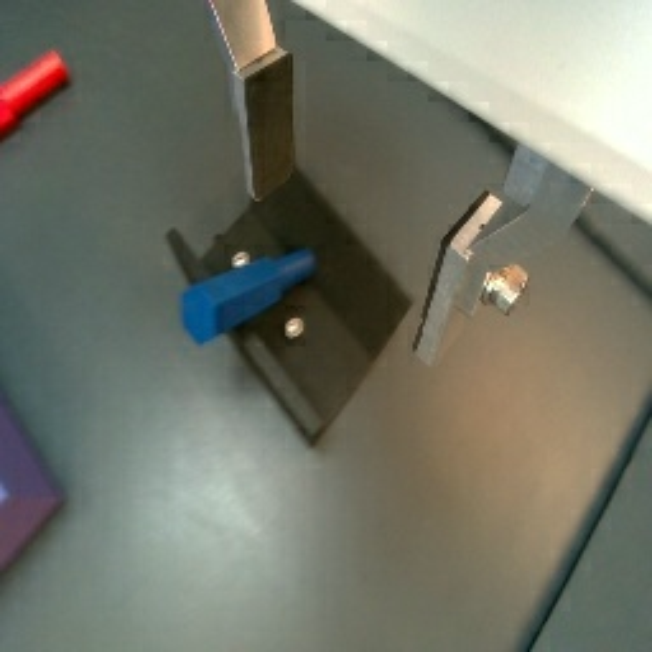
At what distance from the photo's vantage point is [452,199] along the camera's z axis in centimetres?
30.1

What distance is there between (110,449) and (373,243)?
7.90 inches

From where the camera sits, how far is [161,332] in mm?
263

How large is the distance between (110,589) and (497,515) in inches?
9.11

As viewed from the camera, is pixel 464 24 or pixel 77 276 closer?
pixel 464 24

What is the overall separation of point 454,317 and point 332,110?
0.238m

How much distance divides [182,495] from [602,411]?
276mm

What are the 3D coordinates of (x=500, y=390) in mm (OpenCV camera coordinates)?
(122, 31, 266)

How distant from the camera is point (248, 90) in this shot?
13.4 cm

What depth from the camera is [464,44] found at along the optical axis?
2.69 inches

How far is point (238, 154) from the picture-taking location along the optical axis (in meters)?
0.301

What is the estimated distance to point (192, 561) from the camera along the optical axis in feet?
0.755

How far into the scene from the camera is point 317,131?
12.20 inches

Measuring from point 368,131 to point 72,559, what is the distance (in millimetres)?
294

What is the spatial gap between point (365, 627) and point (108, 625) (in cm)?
14.4

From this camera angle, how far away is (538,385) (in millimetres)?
268

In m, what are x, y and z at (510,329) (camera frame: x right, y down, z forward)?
(0.134, 0.001, 0.277)

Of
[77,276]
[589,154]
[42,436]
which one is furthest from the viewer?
[77,276]

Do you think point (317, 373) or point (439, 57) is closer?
point (439, 57)

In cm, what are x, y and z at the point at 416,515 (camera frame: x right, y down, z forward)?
(6.0, 8.6, 24.3)

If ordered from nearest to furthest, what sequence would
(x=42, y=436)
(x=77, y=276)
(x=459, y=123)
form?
(x=42, y=436) → (x=77, y=276) → (x=459, y=123)

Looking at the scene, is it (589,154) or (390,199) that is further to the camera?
(390,199)

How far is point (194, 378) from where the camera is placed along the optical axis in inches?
10.13
